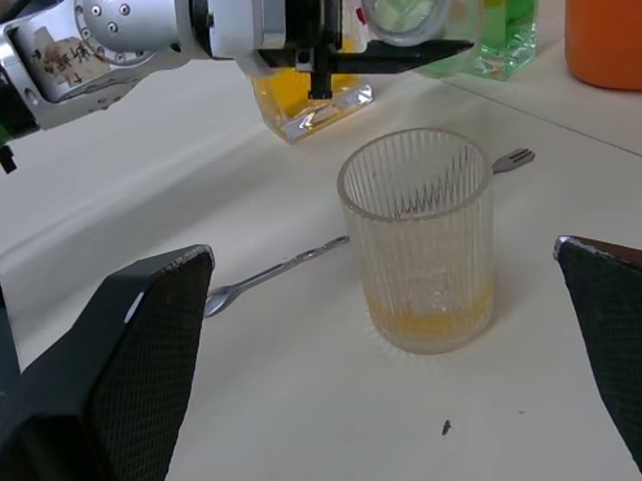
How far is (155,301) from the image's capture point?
75 mm

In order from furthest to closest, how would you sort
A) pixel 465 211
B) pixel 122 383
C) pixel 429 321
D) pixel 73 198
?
pixel 73 198
pixel 429 321
pixel 465 211
pixel 122 383

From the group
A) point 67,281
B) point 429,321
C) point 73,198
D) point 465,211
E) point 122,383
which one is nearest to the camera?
point 122,383

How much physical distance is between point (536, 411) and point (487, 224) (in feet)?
0.290

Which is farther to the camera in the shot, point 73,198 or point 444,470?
point 73,198

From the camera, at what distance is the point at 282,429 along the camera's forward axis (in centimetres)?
25.1

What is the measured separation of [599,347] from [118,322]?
7.8 cm

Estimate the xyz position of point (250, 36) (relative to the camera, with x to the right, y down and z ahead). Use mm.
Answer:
(-33, -94, 231)

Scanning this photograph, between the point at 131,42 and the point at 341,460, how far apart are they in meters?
0.238

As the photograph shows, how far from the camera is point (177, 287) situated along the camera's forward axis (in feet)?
0.275

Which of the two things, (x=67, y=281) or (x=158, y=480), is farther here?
(x=67, y=281)

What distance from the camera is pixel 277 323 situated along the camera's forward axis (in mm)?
298

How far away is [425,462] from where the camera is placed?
225 mm

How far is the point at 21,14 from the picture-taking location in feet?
0.929

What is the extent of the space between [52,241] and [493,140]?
1.163ft

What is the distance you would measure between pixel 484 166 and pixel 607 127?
0.206 m

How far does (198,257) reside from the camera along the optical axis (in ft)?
0.308

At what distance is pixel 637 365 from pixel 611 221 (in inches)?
10.12

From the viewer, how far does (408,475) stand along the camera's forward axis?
0.223 metres

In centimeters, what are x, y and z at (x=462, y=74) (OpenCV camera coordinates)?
(13.2, -15.5, 46.3)

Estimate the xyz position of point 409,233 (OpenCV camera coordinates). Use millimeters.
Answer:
(36, -3, 205)

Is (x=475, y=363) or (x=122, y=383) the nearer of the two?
(x=122, y=383)

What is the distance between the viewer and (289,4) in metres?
0.246
